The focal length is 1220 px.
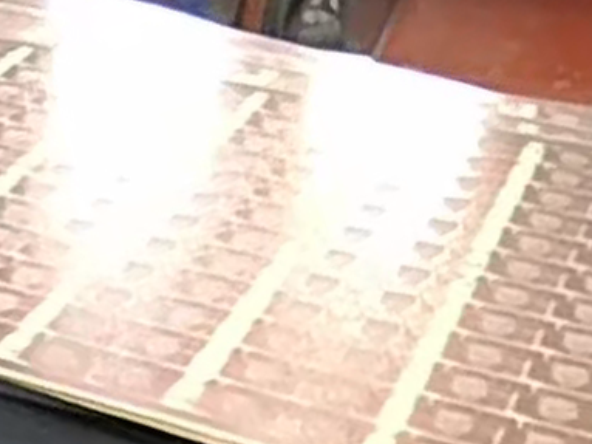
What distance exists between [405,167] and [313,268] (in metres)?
0.108

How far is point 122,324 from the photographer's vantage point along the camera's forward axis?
21.33 inches

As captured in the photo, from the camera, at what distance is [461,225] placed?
612mm

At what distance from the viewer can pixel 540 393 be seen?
0.505 meters

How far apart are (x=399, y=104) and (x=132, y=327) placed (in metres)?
0.268

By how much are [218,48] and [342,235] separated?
24.7cm

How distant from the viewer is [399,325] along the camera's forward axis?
1.784 feet

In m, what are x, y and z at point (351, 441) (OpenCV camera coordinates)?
(0.022, 0.086, 0.479)

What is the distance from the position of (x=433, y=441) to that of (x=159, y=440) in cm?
11.0

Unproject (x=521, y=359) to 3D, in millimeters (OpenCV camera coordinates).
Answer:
(96, 58, 523)

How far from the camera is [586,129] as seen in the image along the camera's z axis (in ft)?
2.328

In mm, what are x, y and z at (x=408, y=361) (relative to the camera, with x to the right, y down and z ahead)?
(48, 59, 522)

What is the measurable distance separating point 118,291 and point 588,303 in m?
0.214

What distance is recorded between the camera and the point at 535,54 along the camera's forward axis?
2246 mm

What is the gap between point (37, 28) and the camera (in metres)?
0.817

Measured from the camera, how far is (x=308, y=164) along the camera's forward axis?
0.666 m

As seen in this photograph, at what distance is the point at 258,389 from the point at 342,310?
2.67 inches

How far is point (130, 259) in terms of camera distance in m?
0.587
